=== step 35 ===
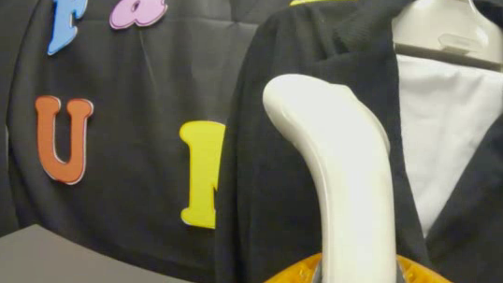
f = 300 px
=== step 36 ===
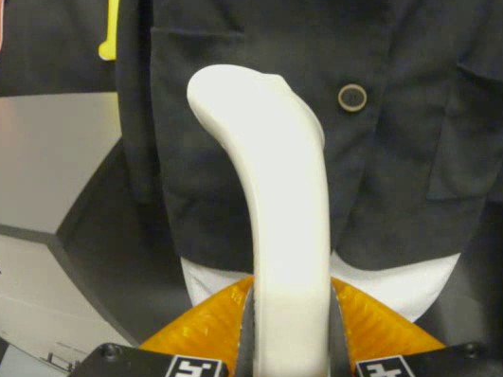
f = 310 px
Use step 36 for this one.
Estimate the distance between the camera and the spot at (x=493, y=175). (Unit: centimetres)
22.9 centimeters
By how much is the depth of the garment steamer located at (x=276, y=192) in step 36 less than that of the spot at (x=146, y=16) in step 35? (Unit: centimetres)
67.1 centimeters
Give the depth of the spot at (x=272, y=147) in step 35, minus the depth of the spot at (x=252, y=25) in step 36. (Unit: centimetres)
7.0 centimeters
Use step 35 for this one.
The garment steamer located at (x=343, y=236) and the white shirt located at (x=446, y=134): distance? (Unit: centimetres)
18.4 centimeters
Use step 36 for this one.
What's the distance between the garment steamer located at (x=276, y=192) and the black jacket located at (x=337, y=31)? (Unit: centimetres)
14.9 centimeters
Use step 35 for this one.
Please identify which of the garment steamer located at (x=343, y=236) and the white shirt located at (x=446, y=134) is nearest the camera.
The garment steamer
